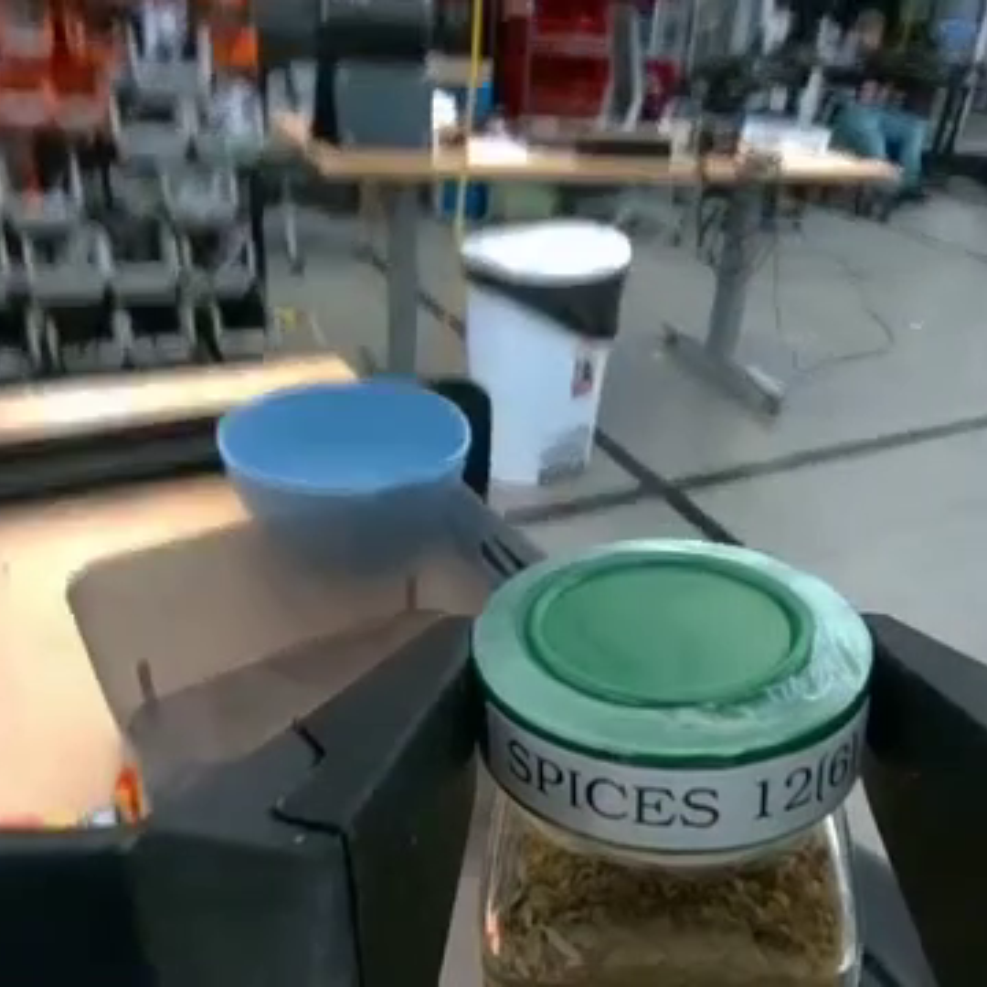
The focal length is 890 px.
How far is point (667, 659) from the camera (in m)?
0.092
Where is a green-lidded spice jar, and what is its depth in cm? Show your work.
Pixel: (670, 656)
Edges: (486, 763), (856, 763)
Span in the image = 856 − 486 = 370 px
Physical span ≈ 3.7 cm
Distance from the camera = focal length × physical span / span in the image = 890 × 3.7 / 370 = 8.9 cm
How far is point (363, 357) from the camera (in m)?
2.830
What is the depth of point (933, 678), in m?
0.085
